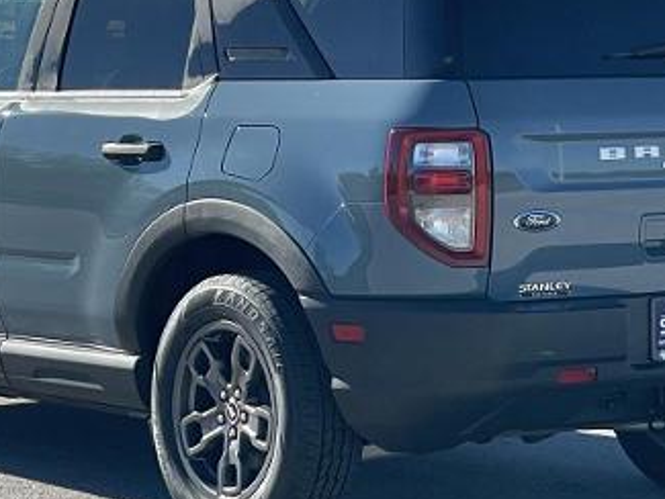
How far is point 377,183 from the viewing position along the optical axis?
576cm

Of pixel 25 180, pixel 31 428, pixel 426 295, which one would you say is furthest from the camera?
pixel 31 428

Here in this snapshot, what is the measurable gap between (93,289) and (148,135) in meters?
0.54

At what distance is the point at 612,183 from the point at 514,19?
54cm

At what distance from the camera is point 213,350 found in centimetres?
640

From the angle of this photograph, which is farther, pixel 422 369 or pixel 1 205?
pixel 1 205

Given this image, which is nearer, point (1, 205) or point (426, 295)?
point (426, 295)

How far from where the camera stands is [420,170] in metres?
5.73

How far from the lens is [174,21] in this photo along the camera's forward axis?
6673 mm

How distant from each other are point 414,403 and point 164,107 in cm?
130

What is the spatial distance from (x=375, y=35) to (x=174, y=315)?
108cm

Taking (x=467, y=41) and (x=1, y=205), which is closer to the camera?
(x=467, y=41)

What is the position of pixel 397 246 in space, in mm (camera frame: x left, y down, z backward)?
(-177, -8, -5757)

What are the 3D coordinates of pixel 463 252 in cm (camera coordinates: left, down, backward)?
(-35, 1, -574)

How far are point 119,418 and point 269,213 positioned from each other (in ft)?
9.04

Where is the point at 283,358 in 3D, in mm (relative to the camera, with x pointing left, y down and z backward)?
(140, 311, -6049)

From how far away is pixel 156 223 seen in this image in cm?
639

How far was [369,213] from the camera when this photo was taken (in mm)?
5791

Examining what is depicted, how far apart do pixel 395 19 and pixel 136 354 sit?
142cm

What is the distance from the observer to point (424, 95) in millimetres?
5785

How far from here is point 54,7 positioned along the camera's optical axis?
23.2 feet

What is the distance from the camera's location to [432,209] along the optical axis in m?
5.74

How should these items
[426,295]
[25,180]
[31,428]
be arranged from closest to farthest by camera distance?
[426,295]
[25,180]
[31,428]
